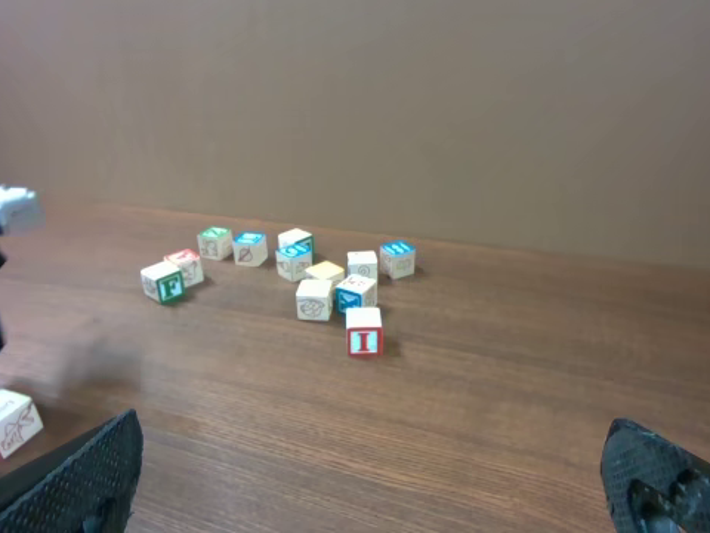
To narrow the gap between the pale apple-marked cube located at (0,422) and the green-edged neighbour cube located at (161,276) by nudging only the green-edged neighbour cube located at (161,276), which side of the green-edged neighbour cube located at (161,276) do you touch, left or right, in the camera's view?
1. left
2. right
2.
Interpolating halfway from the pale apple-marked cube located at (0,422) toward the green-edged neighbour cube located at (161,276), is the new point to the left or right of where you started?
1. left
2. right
2.
